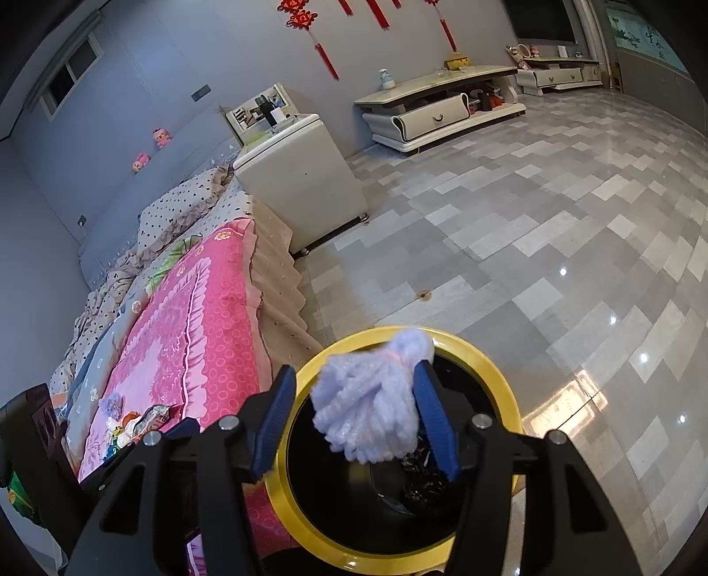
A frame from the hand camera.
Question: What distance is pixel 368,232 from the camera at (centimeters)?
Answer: 128.8 cm.

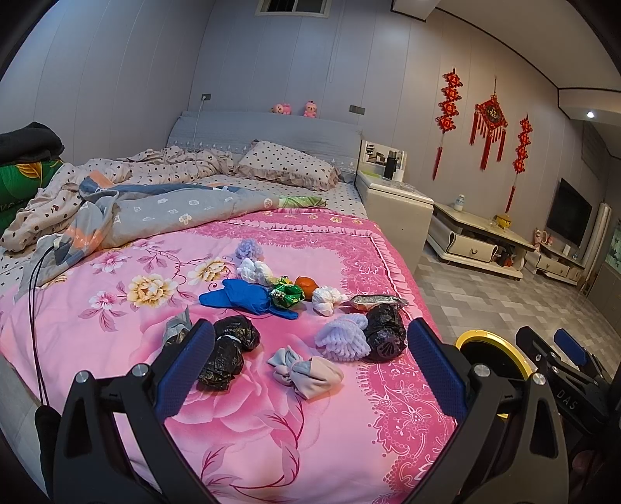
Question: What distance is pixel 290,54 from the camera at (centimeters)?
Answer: 191.2 cm.

